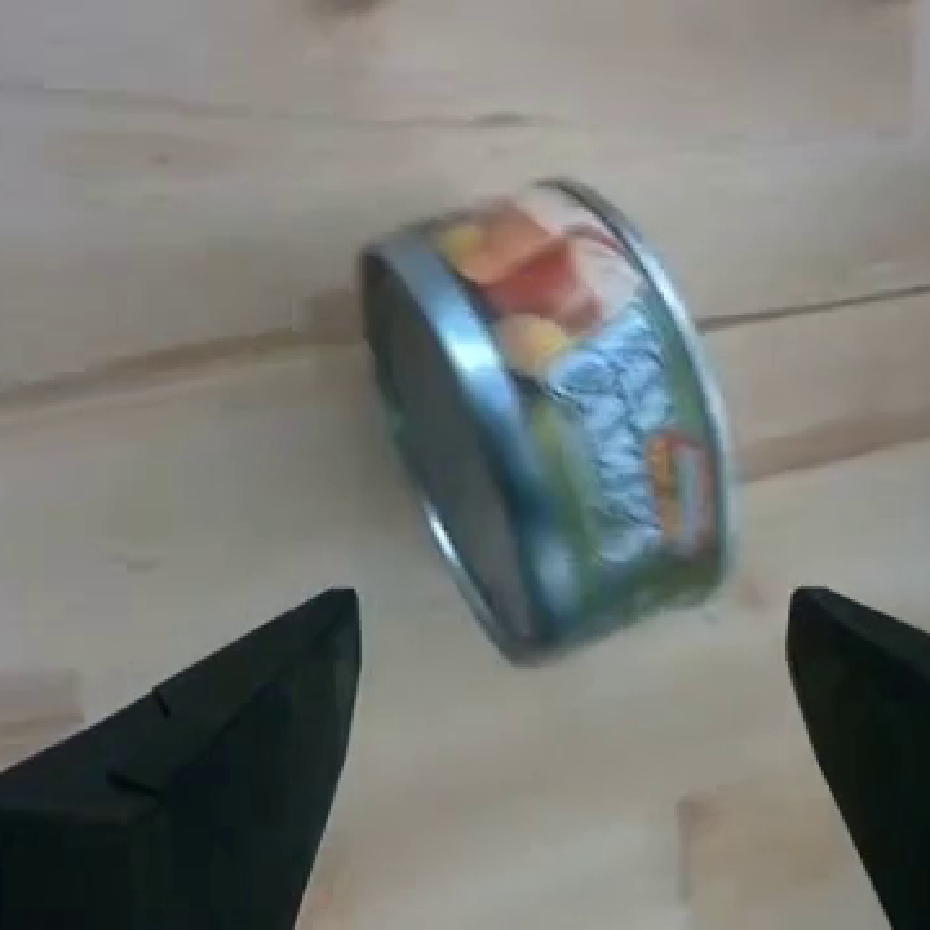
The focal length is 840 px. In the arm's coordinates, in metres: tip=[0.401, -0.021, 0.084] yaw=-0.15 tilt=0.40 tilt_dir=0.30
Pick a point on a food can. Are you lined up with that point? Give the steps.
Food can: at (551, 417)
Going straight down, the gripper lands at: (533, 582)
Gap right in the picture ≈ 0.001 m
Gap up in the picture ≈ 0.024 m
Picture right, in the arm's axes = (cos(yaw), sin(yaw)) = (cos(-0.15), sin(-0.15)) = (0.989, -0.149)
Picture up, in the arm's axes = (-sin(yaw), cos(yaw)) = (0.149, 0.989)
Move = gap right * picture right + gap up * picture up = 0.001 * (0.989, -0.149) + 0.024 * (0.149, 0.989) = (0.005, 0.024) m
Goal = tip + move = (0.401, -0.021) + (0.005, 0.024) = (0.406, 0.003) m
Distance to move = sqrt(0.005^2 + 0.024^2) = 0.025 m
Lined up (within 0.02 m)? 0.025 >= 0.02, so no
